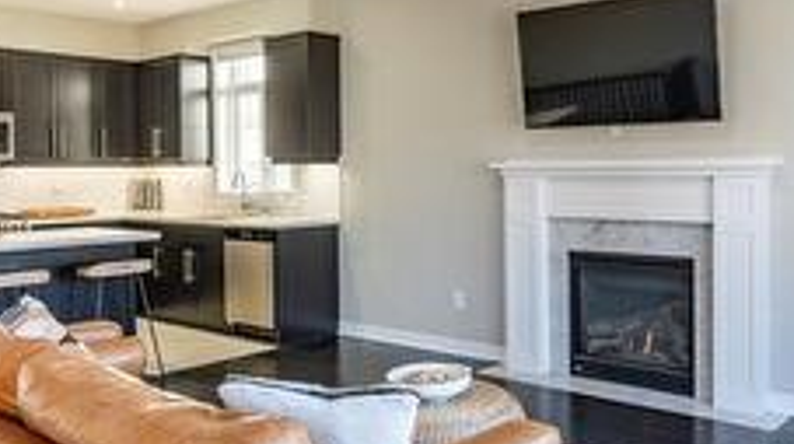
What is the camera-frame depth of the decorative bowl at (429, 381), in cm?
312.3
